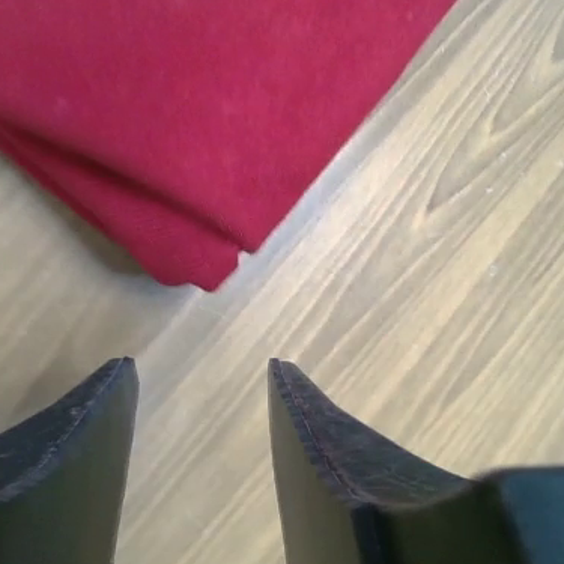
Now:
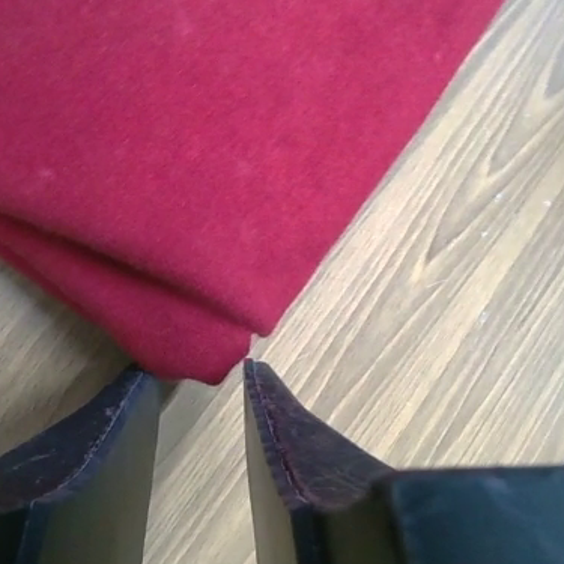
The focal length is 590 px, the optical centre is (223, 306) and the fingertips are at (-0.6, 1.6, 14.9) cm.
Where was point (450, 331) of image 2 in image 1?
[456, 281]
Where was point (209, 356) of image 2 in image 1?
[201, 264]
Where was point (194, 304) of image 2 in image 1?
[187, 218]
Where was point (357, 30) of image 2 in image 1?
out of view
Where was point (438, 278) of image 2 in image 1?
[441, 229]
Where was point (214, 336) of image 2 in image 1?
[204, 247]
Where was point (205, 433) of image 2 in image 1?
[213, 348]
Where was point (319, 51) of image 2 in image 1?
[297, 14]
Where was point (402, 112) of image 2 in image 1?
[375, 64]
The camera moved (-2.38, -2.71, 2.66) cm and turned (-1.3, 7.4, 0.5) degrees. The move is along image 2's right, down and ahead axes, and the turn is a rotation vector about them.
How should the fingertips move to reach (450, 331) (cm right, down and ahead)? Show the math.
Same point in image 1: (456, 281)
Lens distortion: small
Corrected for the turn = (456, 281) rotated by (1.3, -7.4, -0.5) degrees = (372, 267)
Parallax in x = 372 − 450 = -78 px
Pixels from centre = 372 − 223 = 149 px
Depth = (focal length × move right − pixels from centre × move ahead) ÷ parallax = (590 × (-2.38) − 149 × 2.66) ÷ (-78) = (-1404.2 − 396.34) ÷ (-78) = -1800.54 ÷ (-78) = 23.1 cm
Right of the camera = (x − centre x) × depth ÷ focal length = (450 − 223) × 23.1 ÷ 590 = 8.9 cm
Down from the camera = (y − centre y) × depth ÷ focal length = (331 − 306) × 23.1 ÷ 590 = 1.0 cm
From the fingertips = (right, down, depth) − fingertips = (8.9, 1.0, 23.1) − (-0.6, 1.6, 14.9) = (9.5, -0.6, 8.2) cm
Would the fingertips close on that exact spot? no
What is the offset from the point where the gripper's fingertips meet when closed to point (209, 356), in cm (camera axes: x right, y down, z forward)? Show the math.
Same point in image 1: (201, 264)
Lens distortion: small
Corrected for the turn = (201, 264) rotated by (1.3, -7.4, -0.5) degrees = (123, 250)
Parallax in y = 250 − 356 = -106 px
Pixels from centre = 250 − 306 = -56 px
Depth = (focal length × move down − pixels from centre × move ahead) ÷ parallax = (590 × (-2.71) − (-56) × 2.66) ÷ (-106) = (-1598.9 − (-148.96)) ÷ (-106) = -1449.94 ÷ (-106) = 13.7 cm
Right of the camera = (x − centre x) × depth ÷ focal length = (209 − 223) × 13.7 ÷ 590 = -0.3 cm
Down from the camera = (y − centre y) × depth ÷ focal length = (356 − 306) × 13.7 ÷ 590 = 1.2 cm
From the fingertips = (right, down, depth) − fingertips = (-0.3, 1.2, 13.7) − (-0.6, 1.6, 14.9) = (0.3, -0.4, -1.2) cm
Would the fingertips close on that exact spot? maybe
